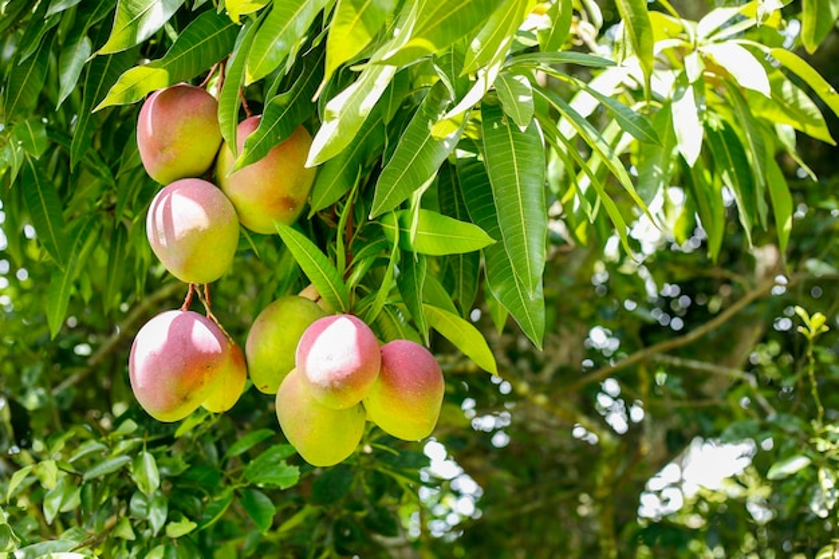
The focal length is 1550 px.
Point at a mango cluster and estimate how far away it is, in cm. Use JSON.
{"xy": [290, 327], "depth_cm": 139.0}
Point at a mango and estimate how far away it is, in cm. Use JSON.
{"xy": [267, 180], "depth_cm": 137.3}
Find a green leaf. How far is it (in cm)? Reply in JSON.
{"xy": [518, 192], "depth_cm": 137.4}
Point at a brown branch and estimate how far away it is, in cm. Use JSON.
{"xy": [678, 339], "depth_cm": 281.2}
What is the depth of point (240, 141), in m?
1.389
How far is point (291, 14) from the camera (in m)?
1.304
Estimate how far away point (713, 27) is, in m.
1.781
